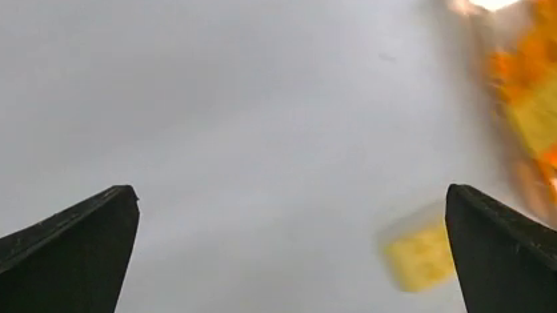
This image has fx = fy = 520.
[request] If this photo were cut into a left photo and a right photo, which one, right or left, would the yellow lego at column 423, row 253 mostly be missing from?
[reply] left
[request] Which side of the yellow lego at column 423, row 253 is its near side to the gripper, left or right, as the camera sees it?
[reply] left
